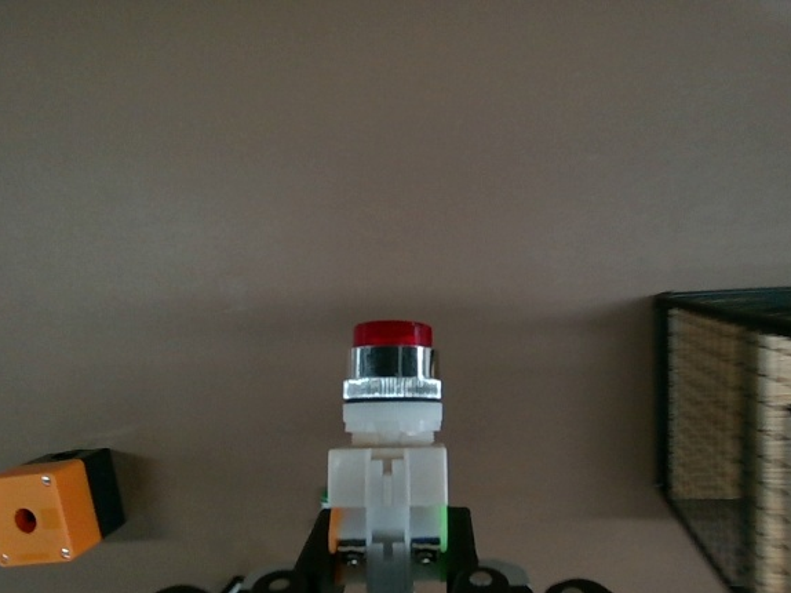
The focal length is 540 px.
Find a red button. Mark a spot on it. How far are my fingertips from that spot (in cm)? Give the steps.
Where the fingertips would meet: at (395, 539), depth ≈ 16.4 cm
Red button: at (386, 331), depth ≈ 15.0 cm
Forward = object depth - fingertip depth = 15.0 - 16.4 = -1.4 cm
Right of the fingertips ≈ -0.1 cm
Down from the fingertips ≈ -6.4 cm
Total distance = √(forward² + right² + down²) = √((-1.4)² + (-0.1)² + (-6.4)²) = 6.6 cm
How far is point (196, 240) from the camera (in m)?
0.449
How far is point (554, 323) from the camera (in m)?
0.417
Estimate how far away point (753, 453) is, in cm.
26.4
